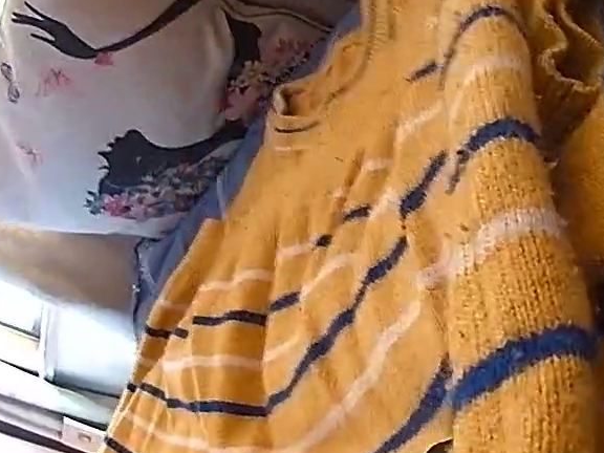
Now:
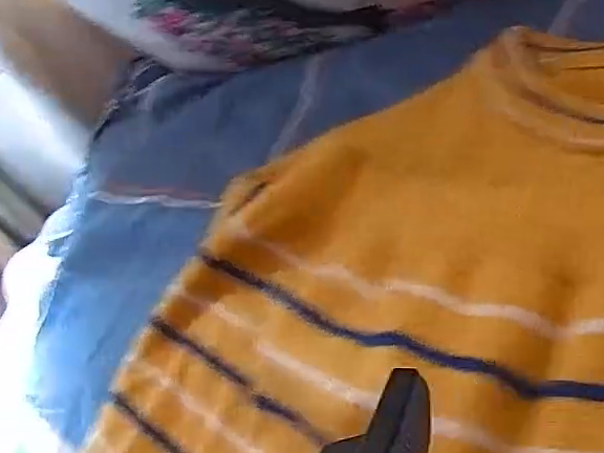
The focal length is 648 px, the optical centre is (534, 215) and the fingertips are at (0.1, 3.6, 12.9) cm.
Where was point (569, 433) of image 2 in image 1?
[277, 334]
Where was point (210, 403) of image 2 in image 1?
[150, 417]
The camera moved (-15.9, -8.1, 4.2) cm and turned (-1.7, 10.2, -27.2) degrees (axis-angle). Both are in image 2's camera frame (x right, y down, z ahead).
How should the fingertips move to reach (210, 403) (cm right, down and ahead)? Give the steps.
Match in image 1: (150, 417)
Lens distortion: too large to triangulate
Depth by eye: about 23.1 cm
Right of the camera: about -13.1 cm
Down from the camera: about 7.6 cm
From the fingertips = (right, down, depth) - fingertips = (-13.1, 7.6, 23.1) - (0.1, 3.6, 12.9) = (-13.2, 4.0, 10.2) cm
Between the fingers? no
